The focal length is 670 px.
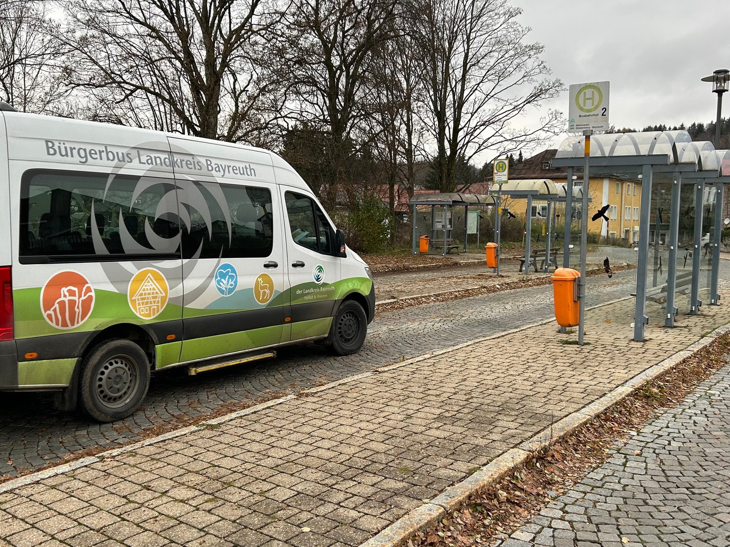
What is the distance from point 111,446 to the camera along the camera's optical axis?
195 inches

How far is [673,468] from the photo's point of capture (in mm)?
4965

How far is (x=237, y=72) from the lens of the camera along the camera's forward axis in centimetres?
2094

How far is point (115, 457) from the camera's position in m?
4.62

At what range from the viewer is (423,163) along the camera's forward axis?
31.1 m

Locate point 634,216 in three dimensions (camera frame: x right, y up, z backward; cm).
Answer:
(487, 104, -1247)

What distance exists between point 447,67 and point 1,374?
2865cm

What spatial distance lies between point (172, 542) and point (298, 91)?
21.1m

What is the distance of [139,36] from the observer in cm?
2002

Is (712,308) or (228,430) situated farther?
(712,308)

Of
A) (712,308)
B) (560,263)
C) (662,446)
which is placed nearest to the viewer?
(662,446)

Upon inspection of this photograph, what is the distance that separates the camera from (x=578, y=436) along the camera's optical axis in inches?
215

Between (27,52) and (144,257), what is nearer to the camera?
(144,257)

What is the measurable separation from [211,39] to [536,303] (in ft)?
43.3

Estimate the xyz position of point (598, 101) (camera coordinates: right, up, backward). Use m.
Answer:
(2.95, 2.17, -8.66)

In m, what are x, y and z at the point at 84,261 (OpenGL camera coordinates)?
(-2.24, 0.10, -5.28)

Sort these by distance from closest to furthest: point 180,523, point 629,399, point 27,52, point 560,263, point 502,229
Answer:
point 180,523
point 629,399
point 27,52
point 560,263
point 502,229

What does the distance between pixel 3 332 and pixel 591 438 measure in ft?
15.1

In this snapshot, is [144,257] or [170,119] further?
[170,119]

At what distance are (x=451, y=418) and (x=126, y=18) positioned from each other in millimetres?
18873

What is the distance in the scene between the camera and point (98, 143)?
18.1ft

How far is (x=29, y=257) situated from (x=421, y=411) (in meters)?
3.42

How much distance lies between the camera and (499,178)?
19585 millimetres
